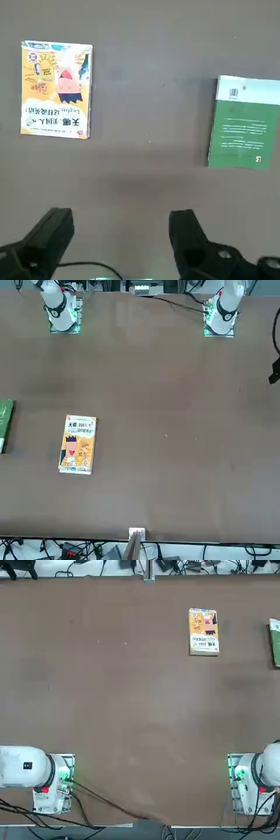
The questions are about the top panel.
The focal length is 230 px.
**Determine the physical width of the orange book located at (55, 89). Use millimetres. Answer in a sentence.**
The orange book located at (55, 89) is approximately 180 millimeters in width.

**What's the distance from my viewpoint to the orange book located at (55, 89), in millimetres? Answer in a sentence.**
From the lens, the orange book located at (55, 89) is about 579 millimeters away.

